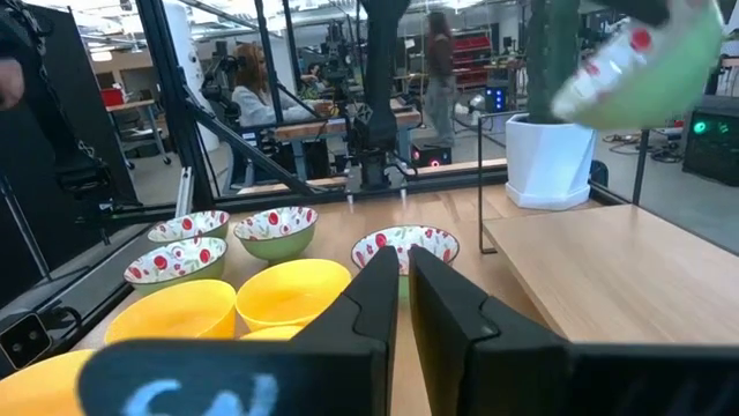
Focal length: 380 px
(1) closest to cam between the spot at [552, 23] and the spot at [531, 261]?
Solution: spot at [531, 261]
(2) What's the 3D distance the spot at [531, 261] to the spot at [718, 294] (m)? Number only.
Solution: 0.157
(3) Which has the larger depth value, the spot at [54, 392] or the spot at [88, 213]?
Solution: spot at [88, 213]
